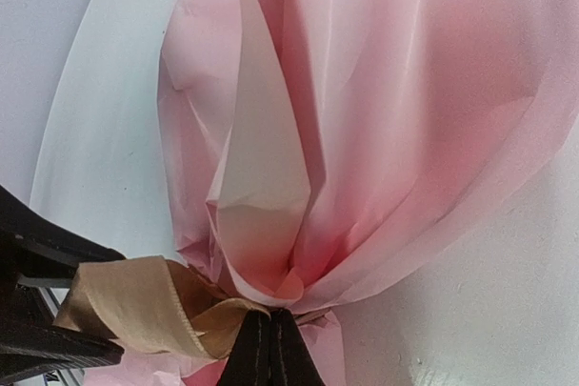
Am I, at my fingertips, closer than 0.9 inches to the ribbon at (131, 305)?
Answer: Nope.
